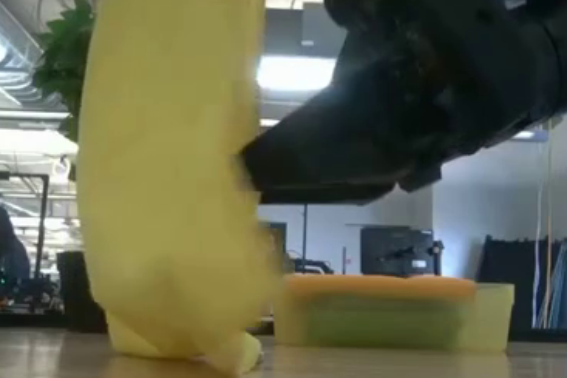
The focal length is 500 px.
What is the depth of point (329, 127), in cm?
20.9
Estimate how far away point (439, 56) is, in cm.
15.0
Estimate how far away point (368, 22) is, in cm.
24.7
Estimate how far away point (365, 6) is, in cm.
23.9
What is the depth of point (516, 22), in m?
0.223
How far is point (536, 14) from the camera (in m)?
0.224
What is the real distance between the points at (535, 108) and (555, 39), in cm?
3.0
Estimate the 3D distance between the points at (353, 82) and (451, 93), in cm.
5.9
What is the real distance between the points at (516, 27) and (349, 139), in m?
0.092
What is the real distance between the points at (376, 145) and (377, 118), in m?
0.012
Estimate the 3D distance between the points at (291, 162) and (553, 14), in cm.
13.5
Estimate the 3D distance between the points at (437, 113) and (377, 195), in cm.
11.1
